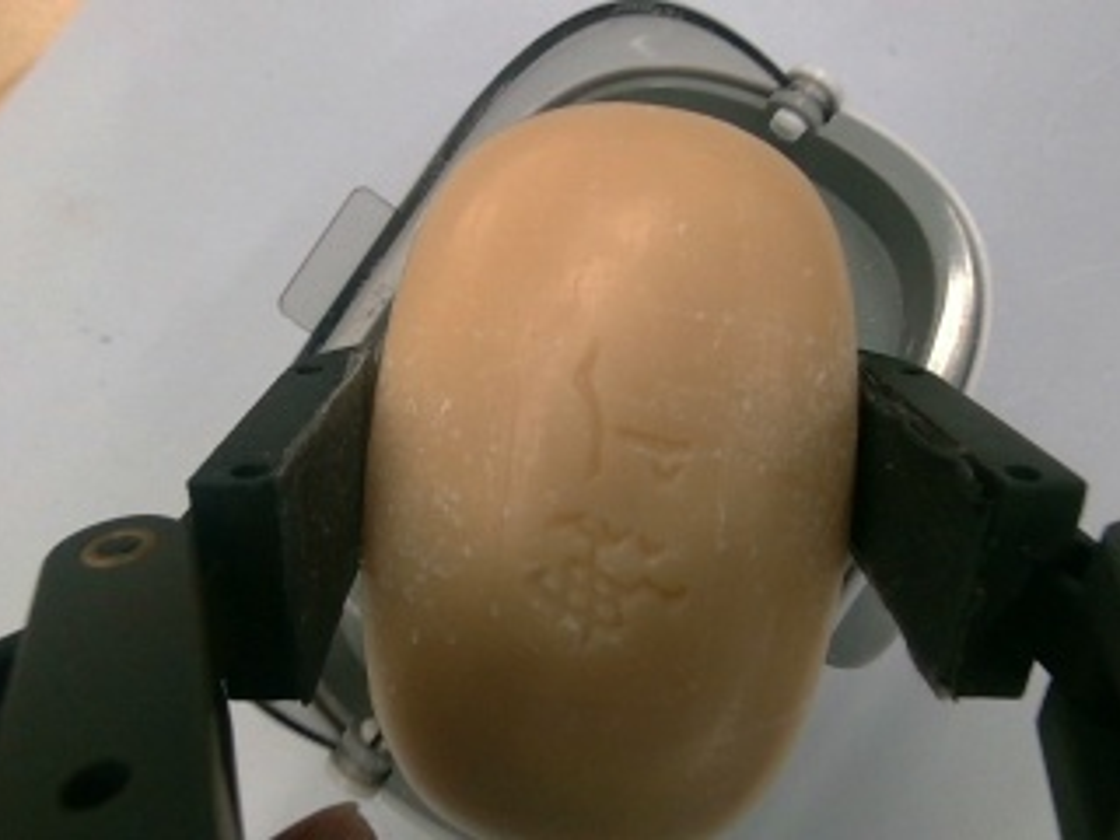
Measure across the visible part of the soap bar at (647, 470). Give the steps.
Actual span ≈ 5.7 cm
Endpoints: (369, 470), (852, 470)
Span in the image = 852 − 369 = 483 px
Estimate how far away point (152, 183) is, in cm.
17.1
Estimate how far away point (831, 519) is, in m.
0.087
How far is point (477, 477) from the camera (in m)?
0.079
